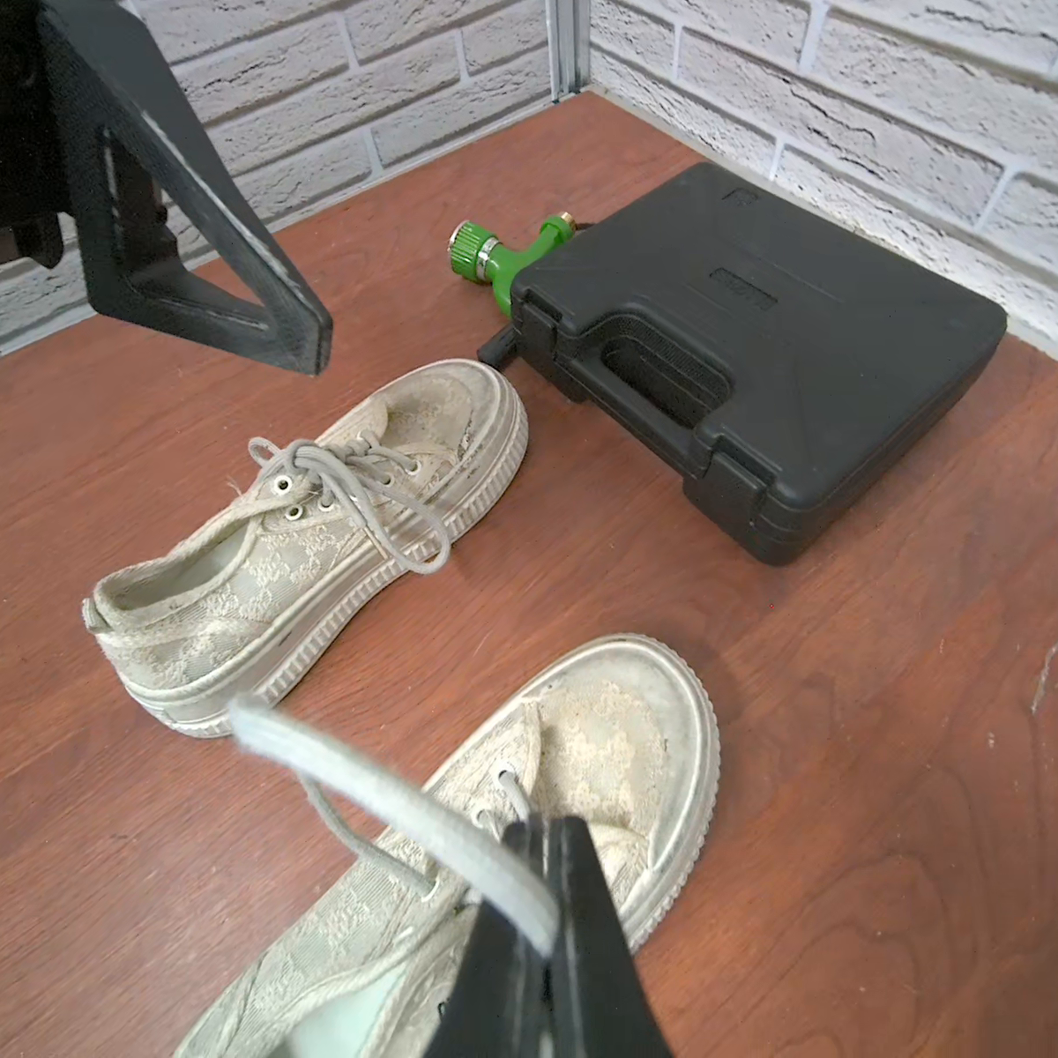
Quick check: is the black plastic case seen at column 767, row 343 narrow enough for fingers that open to 14 centimetres? Return a boolean.
False
Where the green hose fitting seen at column 485, row 262 currently is, that's where the shoe seen at column 215, row 622 should go; what's the move in the camera's left/right, up/down and forward/back directions? Answer in centimeters. Positive means left and down and forward.
-10.2, -22.7, 18.6
For the shoe to end up at the black plastic case seen at column 767, row 343, does it shift right or left?
right
which way does the shoe move in the image to get to the black plastic case seen at column 767, row 343, up or down?
up
